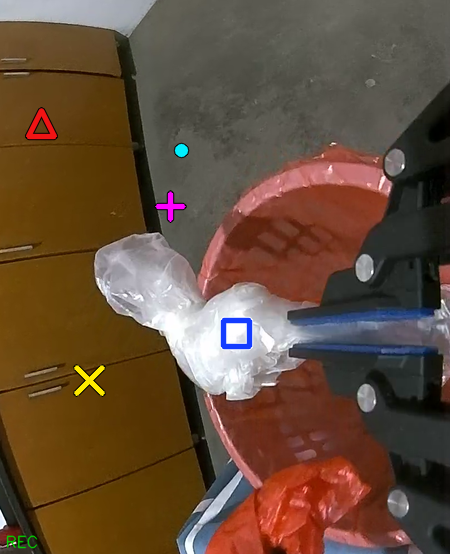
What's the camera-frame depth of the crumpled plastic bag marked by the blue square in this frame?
about 0.134 metres
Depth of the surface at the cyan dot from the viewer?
about 1.146 metres
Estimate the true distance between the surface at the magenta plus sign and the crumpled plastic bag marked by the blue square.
about 1.141 metres
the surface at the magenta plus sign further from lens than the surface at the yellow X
yes
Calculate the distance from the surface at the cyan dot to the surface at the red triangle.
about 0.528 metres
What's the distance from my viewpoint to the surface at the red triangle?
about 1.023 metres
